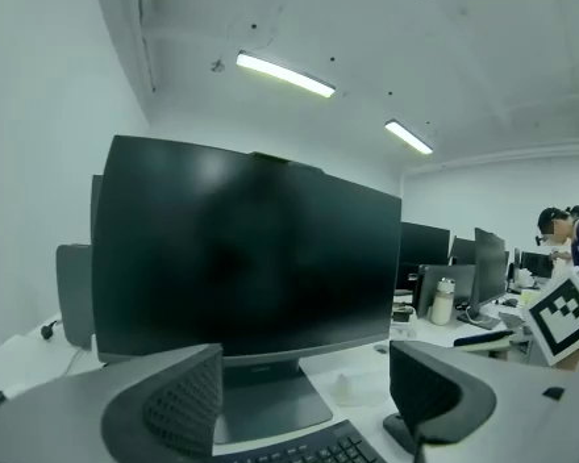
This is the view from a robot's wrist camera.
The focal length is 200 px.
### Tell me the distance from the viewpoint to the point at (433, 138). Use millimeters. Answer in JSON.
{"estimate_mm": 3304}

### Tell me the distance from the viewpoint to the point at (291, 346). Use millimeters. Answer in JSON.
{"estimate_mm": 300}

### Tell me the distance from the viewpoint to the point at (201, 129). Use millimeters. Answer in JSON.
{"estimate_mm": 2918}

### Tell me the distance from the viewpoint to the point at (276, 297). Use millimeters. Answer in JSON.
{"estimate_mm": 297}

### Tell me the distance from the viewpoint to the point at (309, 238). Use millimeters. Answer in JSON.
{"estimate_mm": 321}

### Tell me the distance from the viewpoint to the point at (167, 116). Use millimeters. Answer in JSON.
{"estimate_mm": 2719}

